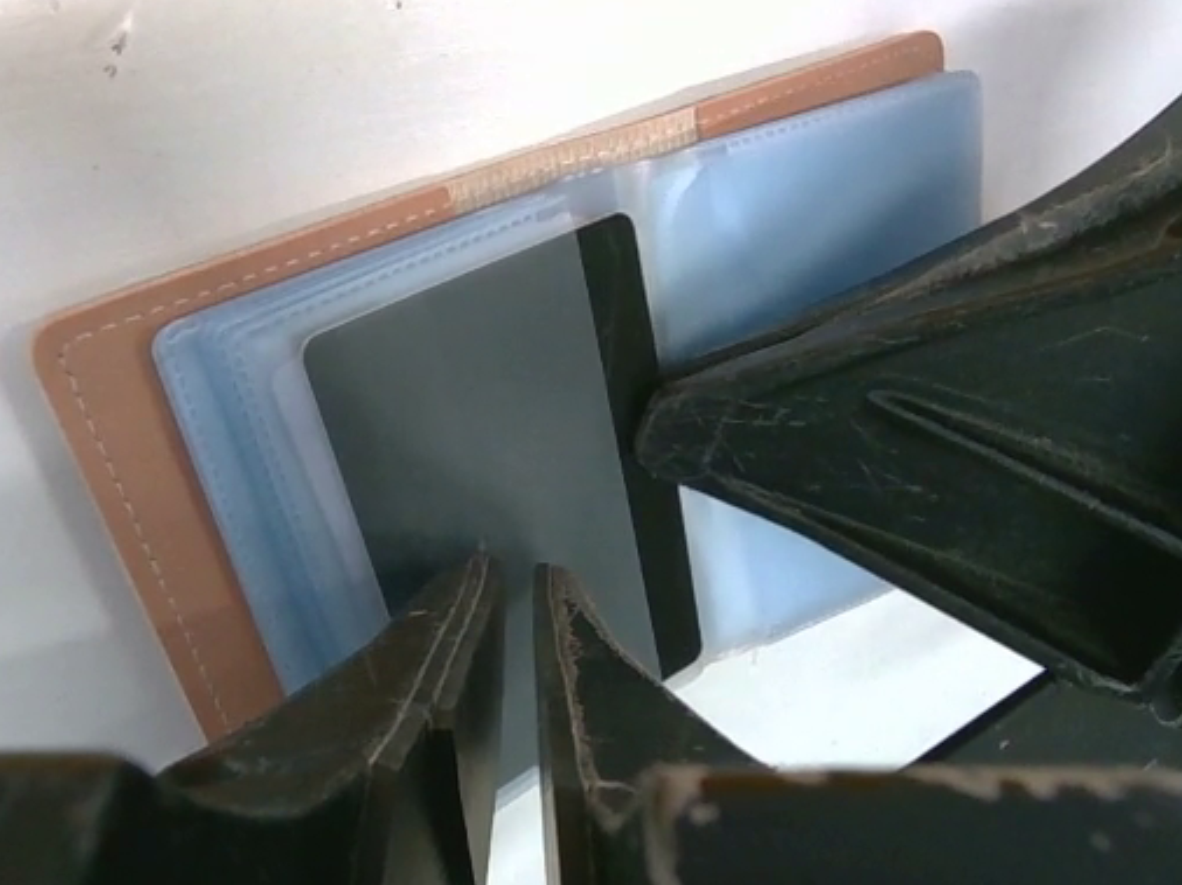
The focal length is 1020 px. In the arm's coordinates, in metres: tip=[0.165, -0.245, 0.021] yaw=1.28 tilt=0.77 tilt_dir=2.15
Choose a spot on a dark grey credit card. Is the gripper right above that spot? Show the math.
Dark grey credit card: at (475, 412)
Where the gripper would land: (417, 508)
Error right in the picture ≈ 0.012 m
Error up in the picture ≈ 0.016 m
Picture right, in the arm's axes = (cos(yaw), sin(yaw)) = (cos(1.28), sin(1.28)) = (0.287, 0.958)
Picture up, in the arm's axes = (-sin(yaw), cos(yaw)) = (-0.958, 0.287)
Move = error right × picture right + error up × picture up = 0.012 × (0.287, 0.958) + 0.016 × (-0.958, 0.287) = (-0.012, 0.016) m
Target = tip + move = (0.165, -0.245) + (-0.012, 0.016) = (0.153, -0.229) m
Distance to move = √((-0.012)² + 0.016²) = 0.02000 m
Lined up (within 0.02 m)? 0.02000 ≥ 0.02, so no
